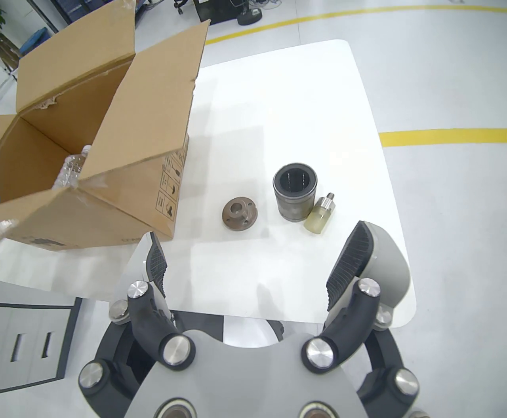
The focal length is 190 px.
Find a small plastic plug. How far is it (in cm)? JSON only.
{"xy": [321, 213], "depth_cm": 24.9}
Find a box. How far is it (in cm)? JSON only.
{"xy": [151, 119], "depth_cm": 17.4}
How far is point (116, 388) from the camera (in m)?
0.057
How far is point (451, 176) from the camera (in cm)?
82.4
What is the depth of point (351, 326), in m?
0.063
